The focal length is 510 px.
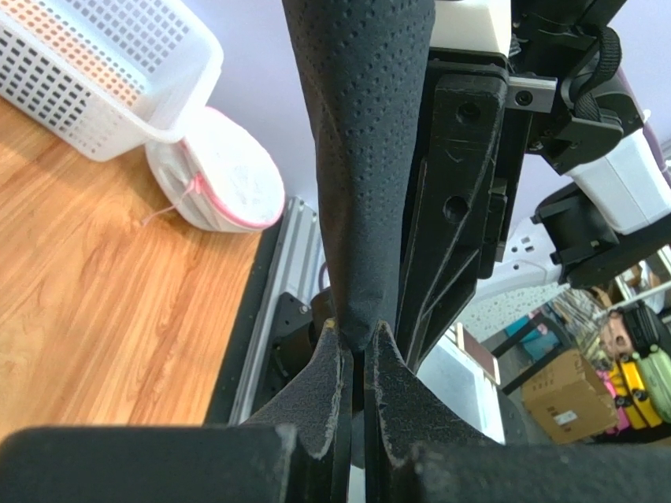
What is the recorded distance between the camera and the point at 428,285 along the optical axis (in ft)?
0.607

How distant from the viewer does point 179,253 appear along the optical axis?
59.0 centimetres

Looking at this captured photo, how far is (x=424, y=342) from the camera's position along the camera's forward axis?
214 millimetres

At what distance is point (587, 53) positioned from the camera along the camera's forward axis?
0.245 m

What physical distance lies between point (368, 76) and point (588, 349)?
4.278m

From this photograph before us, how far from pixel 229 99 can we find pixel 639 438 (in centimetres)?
407.8

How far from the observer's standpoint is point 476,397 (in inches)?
37.86

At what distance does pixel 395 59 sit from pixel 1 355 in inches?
16.59

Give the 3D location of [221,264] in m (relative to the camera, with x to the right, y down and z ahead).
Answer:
(-0.138, 0.017, 0.632)

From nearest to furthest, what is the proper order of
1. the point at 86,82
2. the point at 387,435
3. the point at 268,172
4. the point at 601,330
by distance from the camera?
the point at 387,435
the point at 86,82
the point at 268,172
the point at 601,330

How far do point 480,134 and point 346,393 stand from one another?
0.114 meters

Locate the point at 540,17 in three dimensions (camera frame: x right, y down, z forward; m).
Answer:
(0.090, -0.103, 0.222)

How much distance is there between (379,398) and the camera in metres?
0.087

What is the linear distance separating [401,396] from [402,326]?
9.8 cm

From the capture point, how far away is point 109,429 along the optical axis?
34mm

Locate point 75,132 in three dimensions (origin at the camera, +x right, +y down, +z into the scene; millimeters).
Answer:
(-258, -118, 525)

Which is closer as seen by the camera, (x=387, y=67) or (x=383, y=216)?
(x=387, y=67)

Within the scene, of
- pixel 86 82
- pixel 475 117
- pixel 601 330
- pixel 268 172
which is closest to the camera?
pixel 475 117

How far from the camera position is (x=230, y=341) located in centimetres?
58.1

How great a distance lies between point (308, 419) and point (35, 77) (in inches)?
20.23

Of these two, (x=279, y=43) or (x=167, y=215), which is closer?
(x=167, y=215)

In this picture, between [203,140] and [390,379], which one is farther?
[203,140]

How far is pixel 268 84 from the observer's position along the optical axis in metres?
0.733
